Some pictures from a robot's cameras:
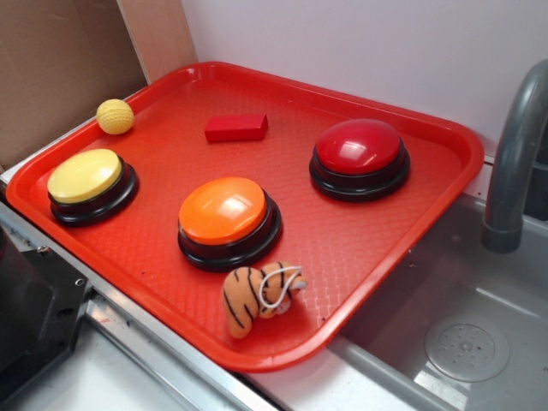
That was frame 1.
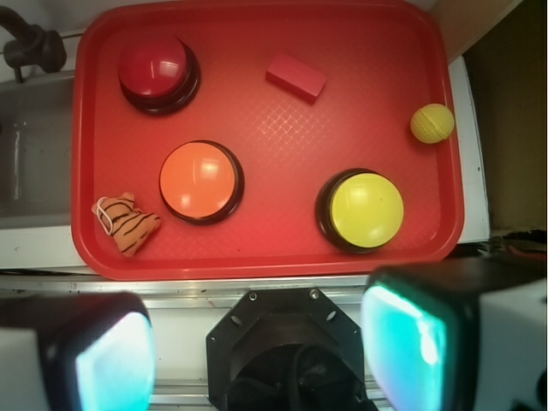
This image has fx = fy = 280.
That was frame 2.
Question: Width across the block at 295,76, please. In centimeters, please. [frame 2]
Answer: 3.2 cm.

